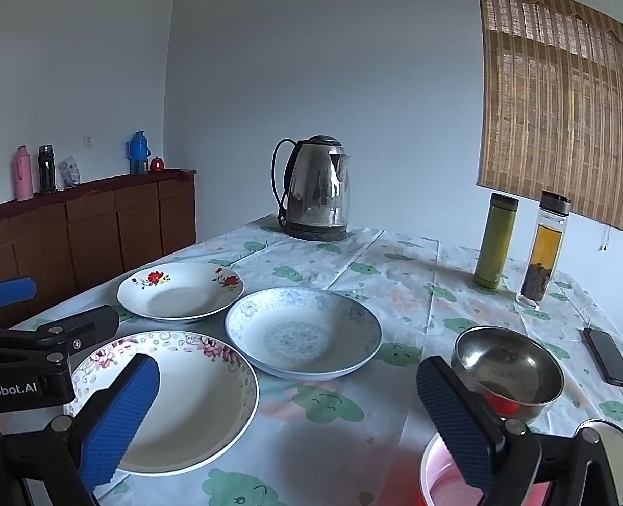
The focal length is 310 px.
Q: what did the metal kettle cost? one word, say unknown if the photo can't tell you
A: Unknown
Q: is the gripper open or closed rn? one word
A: Open
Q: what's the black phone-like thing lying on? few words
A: the patterned tablecloth
Q: Need the farther of the steel kettle located at (317, 189) and the pink-rimmed plate located at (187, 406) from the camera.
A: steel kettle
